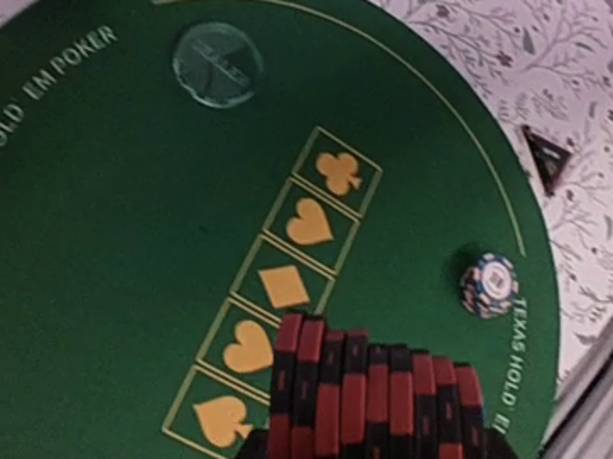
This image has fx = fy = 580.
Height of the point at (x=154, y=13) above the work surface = 0.0 cm
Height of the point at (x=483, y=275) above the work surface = 2.4 cm
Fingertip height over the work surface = 23.8 cm
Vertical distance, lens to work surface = 33.1 cm
